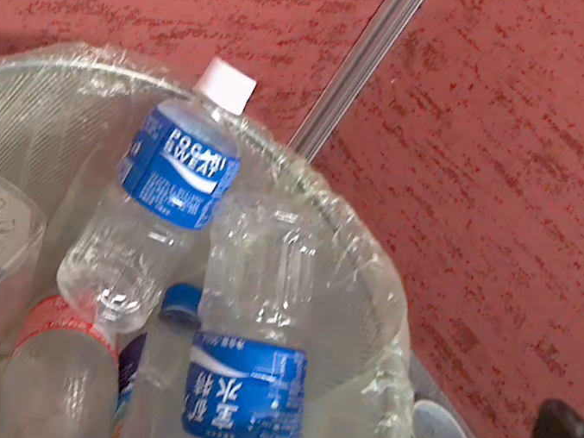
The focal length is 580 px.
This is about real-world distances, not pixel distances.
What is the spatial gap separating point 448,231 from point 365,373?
54.4 cm

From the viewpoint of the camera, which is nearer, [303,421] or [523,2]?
[303,421]

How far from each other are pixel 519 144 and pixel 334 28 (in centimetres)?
26.5

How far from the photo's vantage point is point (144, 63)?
13.81 inches

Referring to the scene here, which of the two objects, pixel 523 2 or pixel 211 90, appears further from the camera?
pixel 523 2

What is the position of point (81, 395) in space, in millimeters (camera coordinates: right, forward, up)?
(-108, 308, -81)

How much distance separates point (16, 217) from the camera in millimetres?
363

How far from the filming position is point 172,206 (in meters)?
0.327

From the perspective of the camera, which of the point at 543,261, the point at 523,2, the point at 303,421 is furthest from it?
the point at 543,261

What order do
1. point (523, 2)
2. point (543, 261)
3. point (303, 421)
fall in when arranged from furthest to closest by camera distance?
point (543, 261) > point (523, 2) > point (303, 421)

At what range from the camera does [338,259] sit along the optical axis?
0.359 meters

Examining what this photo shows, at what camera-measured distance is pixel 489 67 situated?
0.736 metres

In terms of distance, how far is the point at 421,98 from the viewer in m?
0.804

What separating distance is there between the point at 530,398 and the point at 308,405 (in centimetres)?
55.3

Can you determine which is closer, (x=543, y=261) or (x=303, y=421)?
(x=303, y=421)

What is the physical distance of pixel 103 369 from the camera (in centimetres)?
32.5

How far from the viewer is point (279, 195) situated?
14.87 inches

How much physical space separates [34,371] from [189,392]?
0.263 feet

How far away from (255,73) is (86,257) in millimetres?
430

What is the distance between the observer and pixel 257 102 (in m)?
0.771

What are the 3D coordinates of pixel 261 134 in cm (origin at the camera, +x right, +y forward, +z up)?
(-2.1, 37.9, 5.3)

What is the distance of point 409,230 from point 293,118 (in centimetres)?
22.3

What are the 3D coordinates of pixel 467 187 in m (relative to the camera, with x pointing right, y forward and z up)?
(0.225, 0.784, 0.044)
